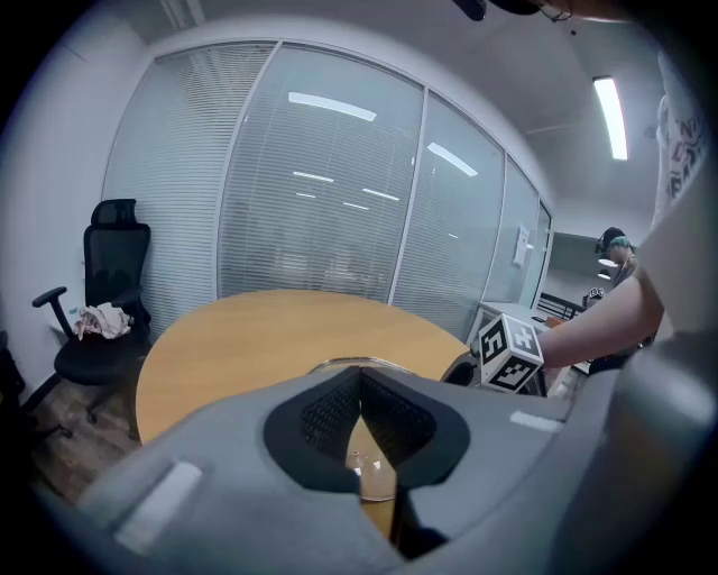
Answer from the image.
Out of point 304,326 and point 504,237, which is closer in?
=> point 304,326
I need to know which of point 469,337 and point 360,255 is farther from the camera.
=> point 469,337
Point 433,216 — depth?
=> 44in
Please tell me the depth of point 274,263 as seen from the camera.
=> 36in
